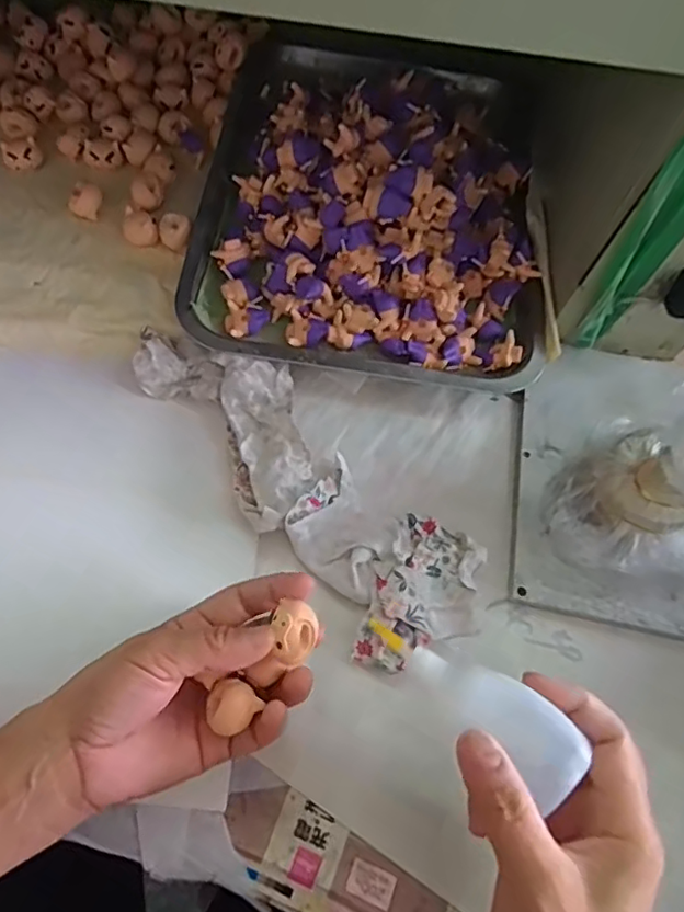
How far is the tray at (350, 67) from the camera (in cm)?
48.1
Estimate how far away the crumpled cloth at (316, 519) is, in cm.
40.9
